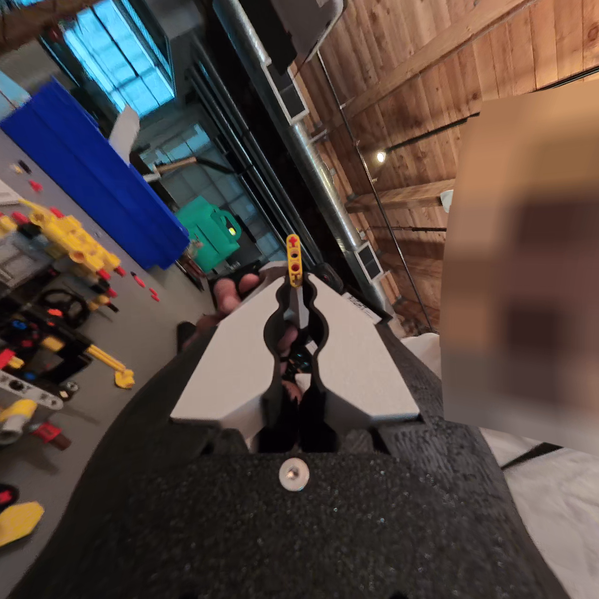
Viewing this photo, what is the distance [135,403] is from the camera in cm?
6.7

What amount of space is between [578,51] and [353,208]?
9.323ft

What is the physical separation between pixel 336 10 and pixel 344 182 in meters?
4.316

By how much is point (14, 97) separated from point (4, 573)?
84.5 cm

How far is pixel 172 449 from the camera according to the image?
57 millimetres

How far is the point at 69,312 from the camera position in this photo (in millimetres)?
170

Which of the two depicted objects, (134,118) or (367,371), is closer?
(367,371)

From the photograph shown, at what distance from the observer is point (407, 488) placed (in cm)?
4.8

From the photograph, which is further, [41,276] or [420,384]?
[41,276]

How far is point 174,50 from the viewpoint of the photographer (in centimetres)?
449.6

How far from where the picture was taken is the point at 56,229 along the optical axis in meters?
0.140

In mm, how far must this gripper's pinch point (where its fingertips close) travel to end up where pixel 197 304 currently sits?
605

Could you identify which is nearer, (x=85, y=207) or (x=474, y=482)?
(x=474, y=482)

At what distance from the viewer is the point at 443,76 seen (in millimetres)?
2351

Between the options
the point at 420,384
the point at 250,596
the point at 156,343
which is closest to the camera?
the point at 250,596

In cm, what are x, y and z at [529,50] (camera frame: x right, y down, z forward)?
(166.0, -179.7, 181.3)

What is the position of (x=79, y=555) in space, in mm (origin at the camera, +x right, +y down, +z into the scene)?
(-36, 42, 41)

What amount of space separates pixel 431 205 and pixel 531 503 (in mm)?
3287

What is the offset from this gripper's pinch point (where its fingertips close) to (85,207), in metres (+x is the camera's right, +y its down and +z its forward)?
(-0.356, -0.139, 0.265)

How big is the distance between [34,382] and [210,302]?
0.830 m

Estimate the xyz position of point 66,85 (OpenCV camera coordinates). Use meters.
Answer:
(-3.427, -3.152, 3.698)

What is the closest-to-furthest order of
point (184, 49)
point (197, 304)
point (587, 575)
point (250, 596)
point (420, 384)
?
point (250, 596), point (420, 384), point (587, 575), point (197, 304), point (184, 49)

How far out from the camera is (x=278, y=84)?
3.083 m

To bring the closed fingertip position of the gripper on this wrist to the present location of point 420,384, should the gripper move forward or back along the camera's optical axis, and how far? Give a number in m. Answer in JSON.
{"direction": "back", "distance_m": 0.080}

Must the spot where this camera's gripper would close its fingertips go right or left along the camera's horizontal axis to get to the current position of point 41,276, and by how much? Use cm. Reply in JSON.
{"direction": "left", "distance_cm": 15.2}

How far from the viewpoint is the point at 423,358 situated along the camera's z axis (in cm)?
45.0

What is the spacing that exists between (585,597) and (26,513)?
0.348m
